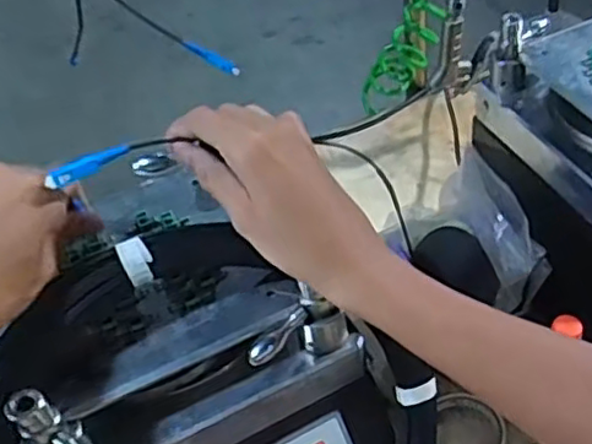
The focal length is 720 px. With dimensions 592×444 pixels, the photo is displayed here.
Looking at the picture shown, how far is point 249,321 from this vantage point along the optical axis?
1.561 ft

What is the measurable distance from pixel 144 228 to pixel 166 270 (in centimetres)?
5.1

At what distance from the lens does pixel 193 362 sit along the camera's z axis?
0.461 metres

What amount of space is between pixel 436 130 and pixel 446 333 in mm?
641

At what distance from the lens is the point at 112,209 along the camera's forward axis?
56.5 centimetres

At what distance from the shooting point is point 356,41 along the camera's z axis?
2590 mm

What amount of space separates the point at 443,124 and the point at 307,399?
0.590 m

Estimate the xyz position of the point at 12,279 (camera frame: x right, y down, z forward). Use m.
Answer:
(-0.149, 0.034, 0.430)

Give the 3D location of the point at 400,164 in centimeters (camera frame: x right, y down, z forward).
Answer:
(14.2, -7.5, 97.1)

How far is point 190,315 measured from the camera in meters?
0.481

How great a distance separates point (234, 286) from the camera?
498 millimetres

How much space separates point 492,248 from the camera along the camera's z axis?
66.8 cm

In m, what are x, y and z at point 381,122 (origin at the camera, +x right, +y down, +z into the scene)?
(0.124, -0.138, 1.030)

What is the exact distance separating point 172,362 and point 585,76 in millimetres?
416

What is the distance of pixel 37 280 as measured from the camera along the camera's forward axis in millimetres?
445

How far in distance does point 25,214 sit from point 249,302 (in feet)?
0.445

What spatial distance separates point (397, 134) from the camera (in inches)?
39.90
